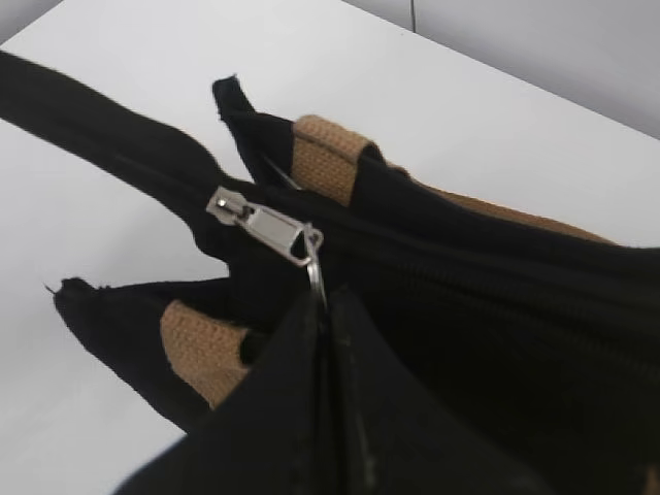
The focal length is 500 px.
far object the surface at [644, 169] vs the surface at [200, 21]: The surface at [200, 21]
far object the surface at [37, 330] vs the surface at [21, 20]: The surface at [21, 20]
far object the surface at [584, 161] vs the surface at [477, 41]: The surface at [477, 41]
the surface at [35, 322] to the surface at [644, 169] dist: 44.0cm
